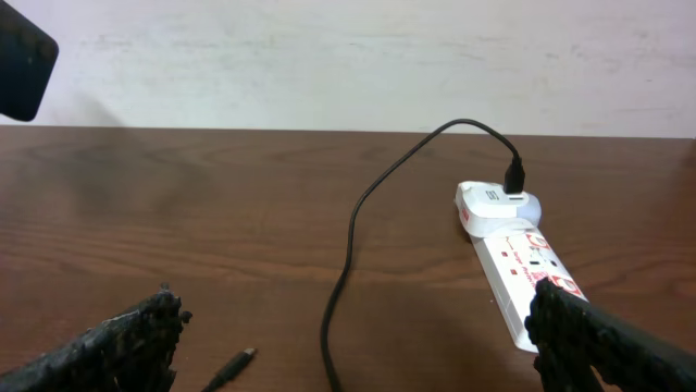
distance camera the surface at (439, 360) 0.254 m.
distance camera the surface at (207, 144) 0.565 m.
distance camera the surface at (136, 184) 0.462 m.
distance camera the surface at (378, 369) 0.248 m.
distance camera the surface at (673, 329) 0.275 m.
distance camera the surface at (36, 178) 0.479 m.
